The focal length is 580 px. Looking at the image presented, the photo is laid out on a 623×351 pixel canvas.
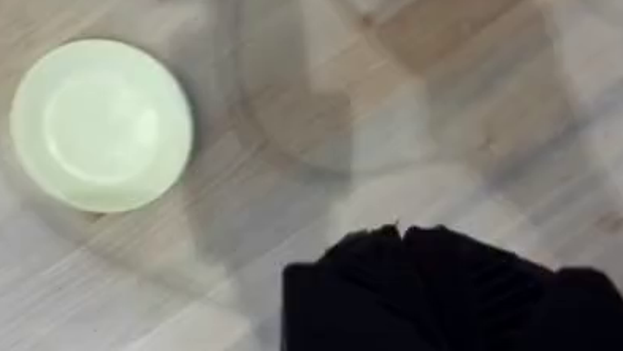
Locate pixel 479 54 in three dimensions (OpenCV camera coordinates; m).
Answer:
(0.121, -0.087, 0.432)

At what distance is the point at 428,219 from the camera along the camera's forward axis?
452 mm

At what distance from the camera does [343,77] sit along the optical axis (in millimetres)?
412

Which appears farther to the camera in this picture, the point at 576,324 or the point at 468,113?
the point at 468,113

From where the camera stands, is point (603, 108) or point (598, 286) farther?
point (603, 108)

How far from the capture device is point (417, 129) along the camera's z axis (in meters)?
0.434

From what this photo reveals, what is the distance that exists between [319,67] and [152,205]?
5.98 inches

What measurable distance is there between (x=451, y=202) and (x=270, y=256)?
145 millimetres

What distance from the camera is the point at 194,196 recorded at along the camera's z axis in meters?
0.407

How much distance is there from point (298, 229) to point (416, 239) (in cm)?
25.1

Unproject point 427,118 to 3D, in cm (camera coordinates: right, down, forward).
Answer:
(8.4, -4.2, 43.4)

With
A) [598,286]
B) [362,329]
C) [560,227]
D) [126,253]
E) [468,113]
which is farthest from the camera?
[560,227]

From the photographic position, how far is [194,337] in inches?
16.94

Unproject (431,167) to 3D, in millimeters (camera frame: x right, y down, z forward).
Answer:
(90, -6, 443)

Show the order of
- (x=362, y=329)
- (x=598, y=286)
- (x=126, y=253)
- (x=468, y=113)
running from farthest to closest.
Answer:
(x=468, y=113) > (x=126, y=253) > (x=598, y=286) > (x=362, y=329)

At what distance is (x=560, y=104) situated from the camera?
0.456 metres

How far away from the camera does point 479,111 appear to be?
1.449 feet

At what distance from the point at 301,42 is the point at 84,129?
0.158 meters

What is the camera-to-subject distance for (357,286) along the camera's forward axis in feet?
0.527

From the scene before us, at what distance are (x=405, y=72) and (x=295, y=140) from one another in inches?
3.63

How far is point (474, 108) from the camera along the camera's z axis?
1.445 ft

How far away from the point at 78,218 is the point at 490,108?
31.0cm
